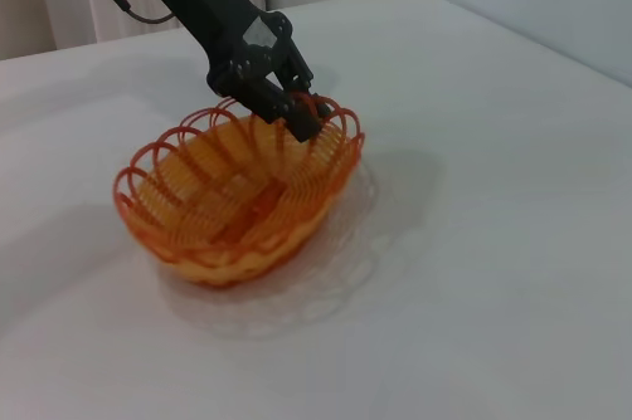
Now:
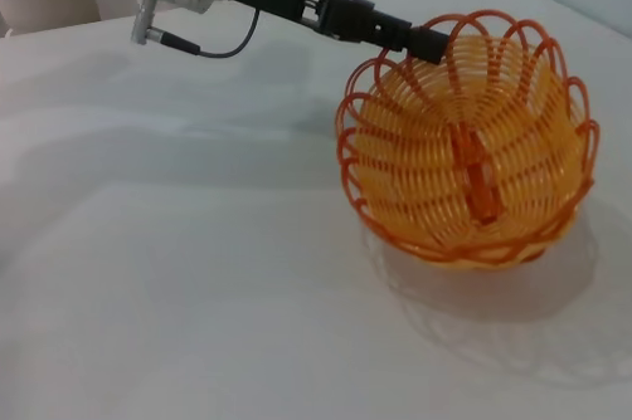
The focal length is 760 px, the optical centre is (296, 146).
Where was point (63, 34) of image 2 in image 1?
[16, 63]
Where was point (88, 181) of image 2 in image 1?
[41, 207]
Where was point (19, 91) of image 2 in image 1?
out of view
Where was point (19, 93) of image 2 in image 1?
out of view
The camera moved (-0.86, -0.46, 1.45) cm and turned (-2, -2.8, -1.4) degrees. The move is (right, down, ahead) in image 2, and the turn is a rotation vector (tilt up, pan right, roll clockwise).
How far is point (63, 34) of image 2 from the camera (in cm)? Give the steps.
In image 1: (16, 63)
Lens distortion: small
With the camera's turn undone = (16, 63) rotated by (2, 2.8, 1.4) degrees = (59, 31)
Disparity in x = 59 - 63 = -4 px, too small to triangulate
Estimated depth ≈ 72.3 cm
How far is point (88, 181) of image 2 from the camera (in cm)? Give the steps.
In image 1: (41, 207)
Lens distortion: small
With the camera's turn undone = (41, 207) rotated by (2, 2.8, 1.4) degrees = (81, 174)
Disparity in x = 81 - 88 = -7 px, too small to triangulate
Estimated depth ≈ 49.3 cm
